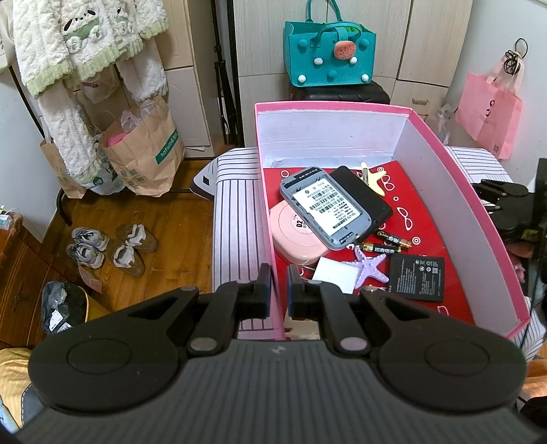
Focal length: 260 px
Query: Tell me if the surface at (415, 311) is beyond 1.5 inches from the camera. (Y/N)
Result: Y
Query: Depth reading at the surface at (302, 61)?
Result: about 28.0 inches
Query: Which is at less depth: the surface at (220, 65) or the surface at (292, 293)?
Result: the surface at (292, 293)
